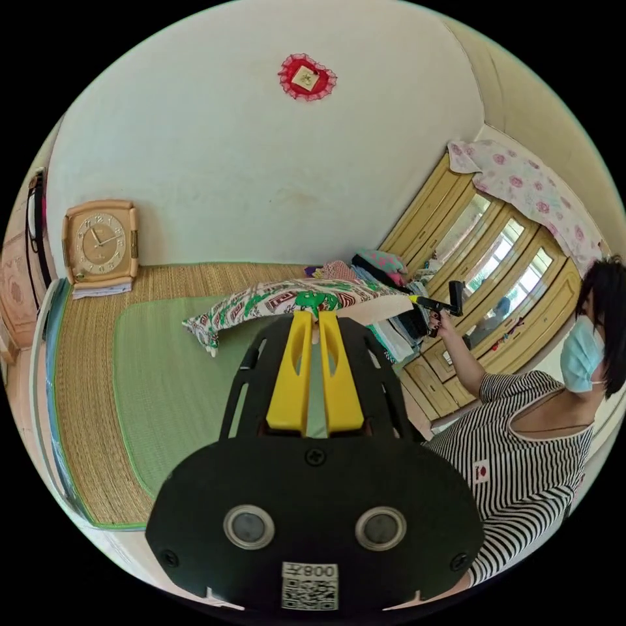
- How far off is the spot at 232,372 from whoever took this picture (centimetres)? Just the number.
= 61.6
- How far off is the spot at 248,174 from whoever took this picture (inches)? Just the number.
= 26.0
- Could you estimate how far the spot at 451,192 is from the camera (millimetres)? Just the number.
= 1110
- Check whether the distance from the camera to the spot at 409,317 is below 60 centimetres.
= no
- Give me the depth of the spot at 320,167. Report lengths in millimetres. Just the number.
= 814
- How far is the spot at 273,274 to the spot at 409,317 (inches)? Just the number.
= 39.6
